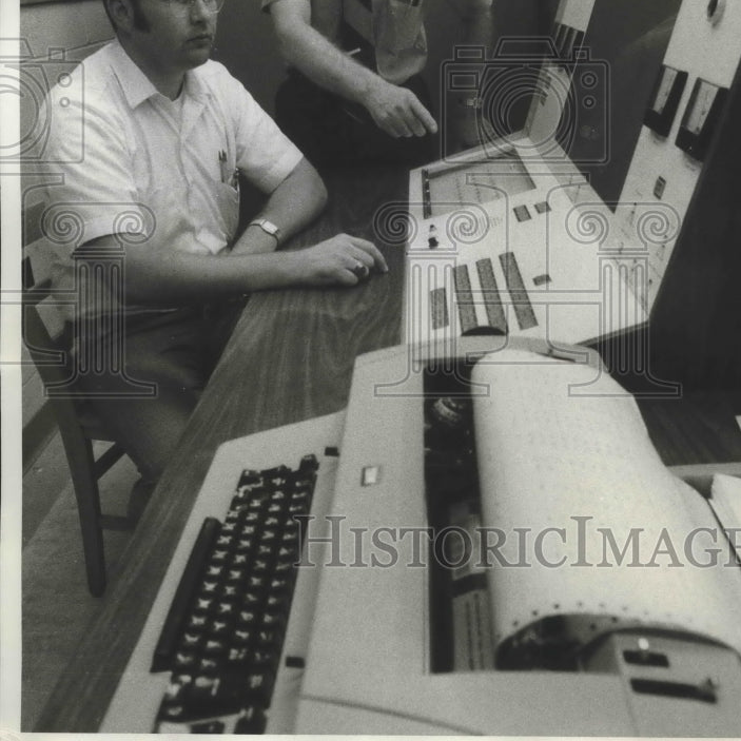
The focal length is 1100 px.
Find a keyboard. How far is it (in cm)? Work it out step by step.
Location: (236, 593)
Edges: (179, 733), (312, 420)
Apparent span = √((312 − 179)² + (733 − 420)²) = 340 px
Physical span ≈ 24.9 cm
Distance from the camera = focal length × physical span ÷ apparent span = 1100 × 24.9 ÷ 340 = 80.6 cm
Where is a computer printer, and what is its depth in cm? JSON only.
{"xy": [496, 563], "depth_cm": 75.7}
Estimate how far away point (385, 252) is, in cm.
109.6
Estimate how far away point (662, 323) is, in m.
0.929
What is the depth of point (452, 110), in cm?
107.9
